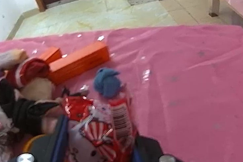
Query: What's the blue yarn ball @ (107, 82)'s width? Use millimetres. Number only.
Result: 34
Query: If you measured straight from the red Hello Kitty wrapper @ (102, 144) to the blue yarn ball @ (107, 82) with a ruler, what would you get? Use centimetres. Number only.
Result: 13.6
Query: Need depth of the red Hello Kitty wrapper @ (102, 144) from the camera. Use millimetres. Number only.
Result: 104
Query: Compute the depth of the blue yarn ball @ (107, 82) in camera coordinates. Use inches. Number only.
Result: 9.3
